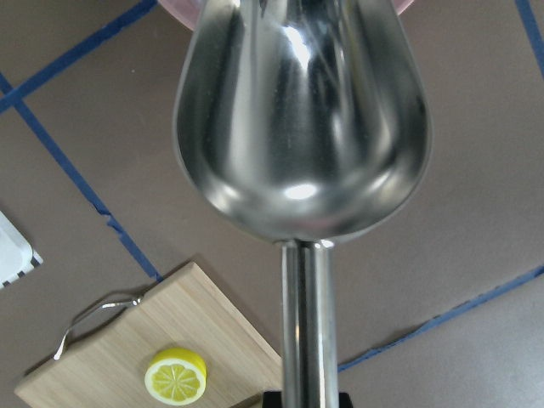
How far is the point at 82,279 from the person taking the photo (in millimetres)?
386

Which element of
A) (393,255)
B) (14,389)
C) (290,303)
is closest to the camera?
(290,303)

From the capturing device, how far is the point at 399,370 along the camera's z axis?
432mm

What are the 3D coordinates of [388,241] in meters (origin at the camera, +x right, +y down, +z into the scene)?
(0.112, 0.038, 0.382)

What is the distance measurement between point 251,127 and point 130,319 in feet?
1.074

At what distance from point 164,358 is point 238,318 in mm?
80

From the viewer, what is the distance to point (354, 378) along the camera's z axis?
0.434m

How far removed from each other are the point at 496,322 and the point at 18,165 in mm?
494

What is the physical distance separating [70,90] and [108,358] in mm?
260

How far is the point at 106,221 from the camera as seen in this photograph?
36.8 cm

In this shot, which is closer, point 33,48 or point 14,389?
point 33,48

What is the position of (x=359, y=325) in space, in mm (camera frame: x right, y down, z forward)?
(91, 128, 412)

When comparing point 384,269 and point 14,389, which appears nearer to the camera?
point 384,269

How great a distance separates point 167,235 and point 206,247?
4.0cm

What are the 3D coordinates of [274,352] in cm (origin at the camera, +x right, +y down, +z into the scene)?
(0.1, 15.8, 41.5)

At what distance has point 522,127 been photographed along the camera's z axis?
1.146 feet

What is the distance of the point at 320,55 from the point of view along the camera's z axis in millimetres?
116

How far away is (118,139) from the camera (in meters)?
0.344

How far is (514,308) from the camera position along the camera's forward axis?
40.9 centimetres

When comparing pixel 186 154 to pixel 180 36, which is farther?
pixel 180 36

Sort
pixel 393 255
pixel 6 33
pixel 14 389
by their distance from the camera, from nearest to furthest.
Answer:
pixel 6 33 → pixel 393 255 → pixel 14 389

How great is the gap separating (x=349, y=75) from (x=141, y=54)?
10.08 inches

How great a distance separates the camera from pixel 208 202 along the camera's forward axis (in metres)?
0.128
